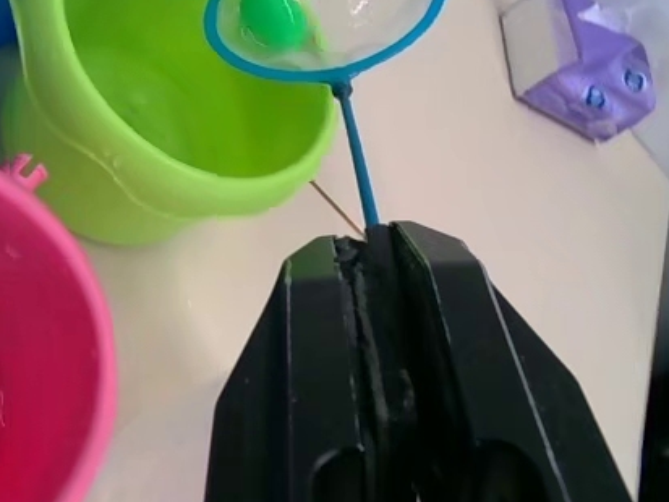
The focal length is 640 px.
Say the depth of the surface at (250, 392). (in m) 0.06m.
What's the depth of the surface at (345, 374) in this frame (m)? 0.06m.
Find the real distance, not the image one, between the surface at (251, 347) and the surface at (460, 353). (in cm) 2cm.
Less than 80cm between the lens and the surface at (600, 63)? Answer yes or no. Yes.
